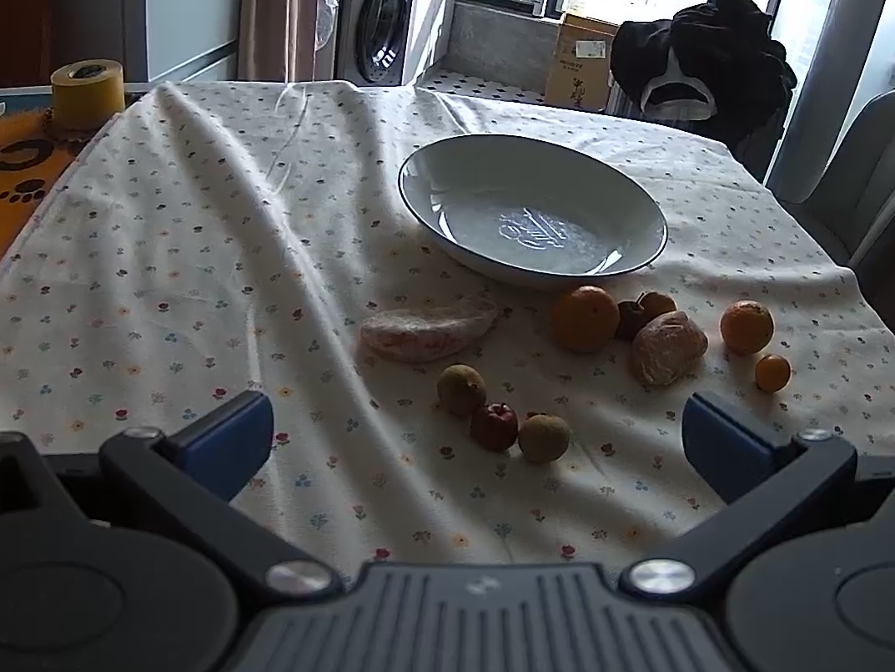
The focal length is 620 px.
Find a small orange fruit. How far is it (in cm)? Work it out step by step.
Pixel: (582, 318)
Edge pixels: (553, 336), (617, 304)
Size in pixels = sqrt((617 - 553)^2 + (336 - 304)^2) = 72 px
Real size: about 4.4 cm
Depth = focal length * real size / size in pixels = 620 * 4.4 / 72 = 37.9 cm
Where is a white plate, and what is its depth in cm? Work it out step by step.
Pixel: (527, 213)
Edge pixels: (400, 187), (665, 240)
Size in pixels = sqrt((665 - 400)^2 + (240 - 187)^2) = 270 px
Real size: about 20.1 cm
Depth = focal length * real size / size in pixels = 620 * 20.1 / 270 = 46.2 cm
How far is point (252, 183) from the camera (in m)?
0.458
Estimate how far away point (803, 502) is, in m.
0.070
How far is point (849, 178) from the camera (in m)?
1.254
